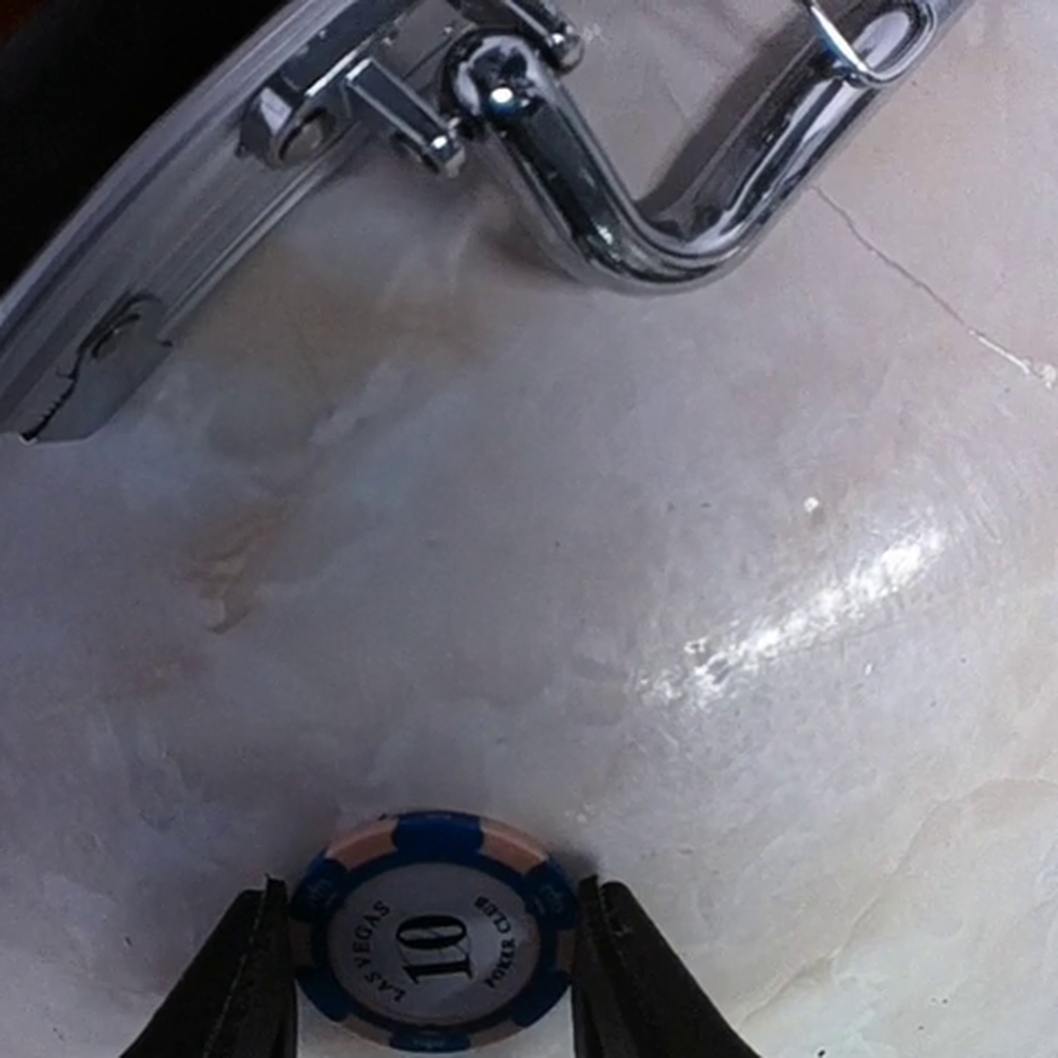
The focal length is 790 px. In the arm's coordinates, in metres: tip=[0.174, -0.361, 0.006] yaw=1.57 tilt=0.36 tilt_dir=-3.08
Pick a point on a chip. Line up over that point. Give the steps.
Chip: pixel (434, 916)
Going straight down, the gripper lands at: (429, 924)
Offset right in the picture ≈ 0.000 m
Offset up in the picture ≈ 0.003 m
Picture right, in the arm's axes = (cos(yaw), sin(yaw)) = (cos(1.57), sin(1.57)) = (0.001, 1.000)
Picture up, in the arm's axes = (-sin(yaw), cos(yaw)) = (-1.000, 0.001)
Move = offset right × picture right + offset up × picture up = 0.000 × (0.001, 1.000) + 0.003 × (-1.000, 0.001) = (-0.003, 0.000) m
Target = tip + move = (0.174, -0.361) + (-0.003, 0.000) = (0.171, -0.361) m
Distance to move = √((-0.003)² + 0.000²) = 0.003 m
Lined up to begin with (within 0.02 m)? 0.003 < 0.02, so yes
